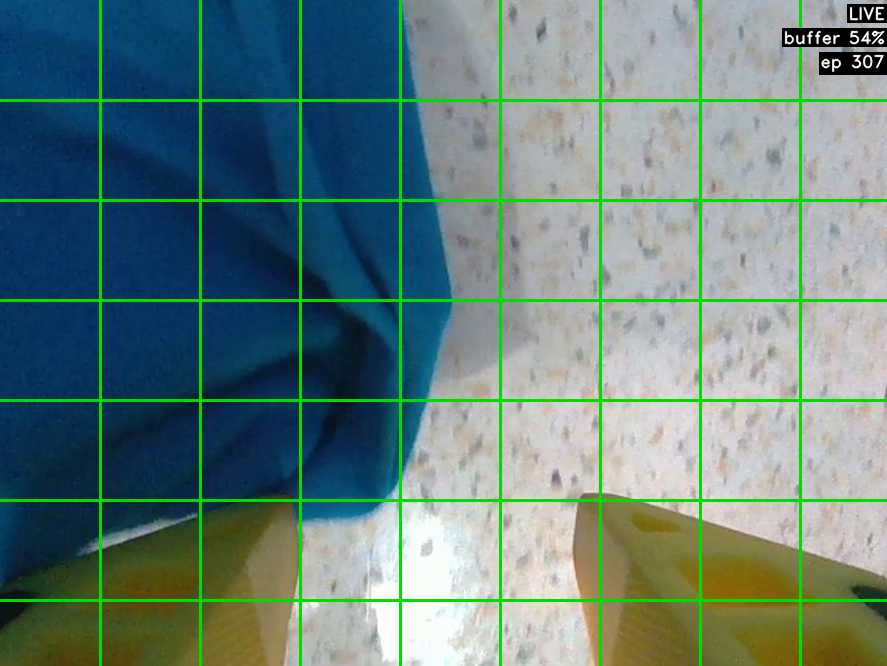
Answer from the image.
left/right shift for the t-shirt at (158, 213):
left 1.6 inches
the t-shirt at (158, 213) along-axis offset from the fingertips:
0.7 inches
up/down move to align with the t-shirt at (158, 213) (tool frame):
up 1.7 inches
